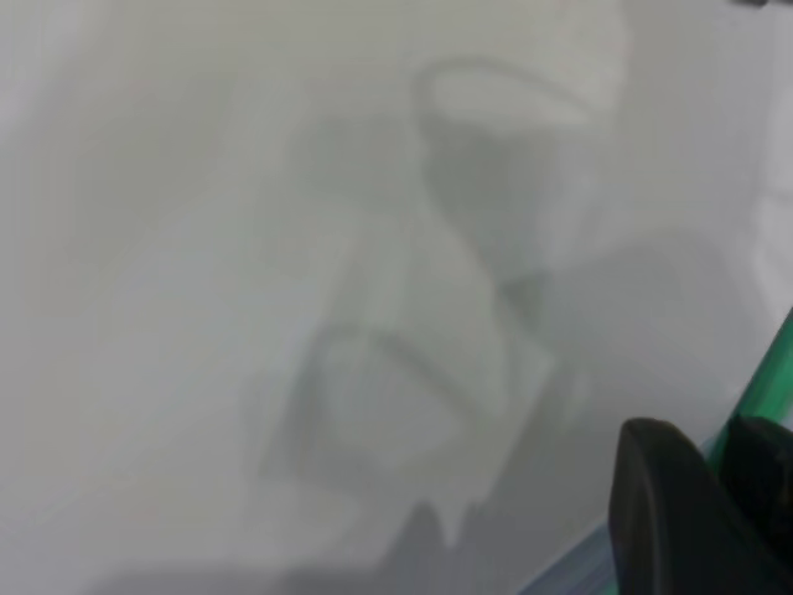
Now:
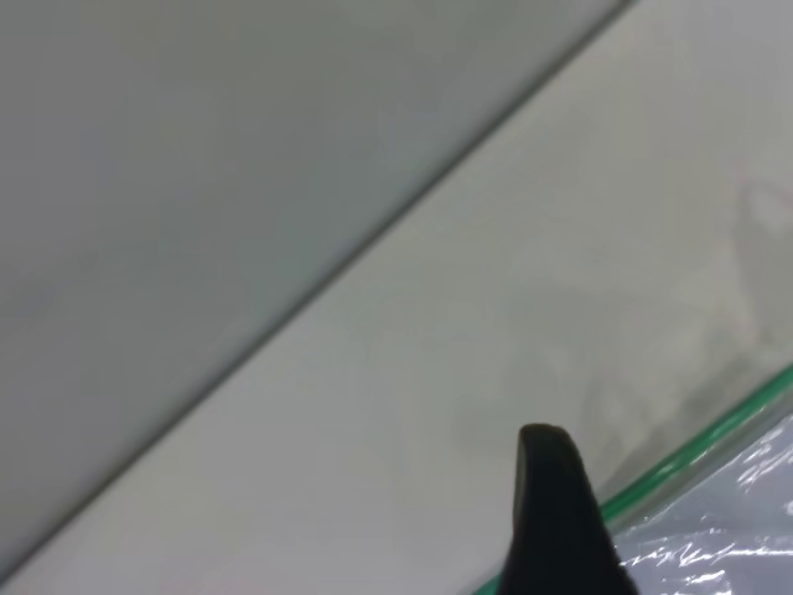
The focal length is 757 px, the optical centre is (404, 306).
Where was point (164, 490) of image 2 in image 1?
out of view
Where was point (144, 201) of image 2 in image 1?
out of view
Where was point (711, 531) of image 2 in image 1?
out of view
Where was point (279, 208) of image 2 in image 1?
out of view
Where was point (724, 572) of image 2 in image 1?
out of view
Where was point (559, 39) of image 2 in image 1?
out of view
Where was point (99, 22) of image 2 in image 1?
out of view
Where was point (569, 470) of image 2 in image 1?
on the gripper
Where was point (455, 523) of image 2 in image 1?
out of view
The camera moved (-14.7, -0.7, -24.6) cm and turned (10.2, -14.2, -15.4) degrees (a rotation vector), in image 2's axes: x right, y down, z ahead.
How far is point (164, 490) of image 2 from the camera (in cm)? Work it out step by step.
Match in image 1: out of view, so can't triangulate
Depth by eye ≈ 42.0 cm
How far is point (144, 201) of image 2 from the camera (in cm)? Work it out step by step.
Match in image 1: out of view, so can't triangulate
Depth by eye ≈ 35.3 cm
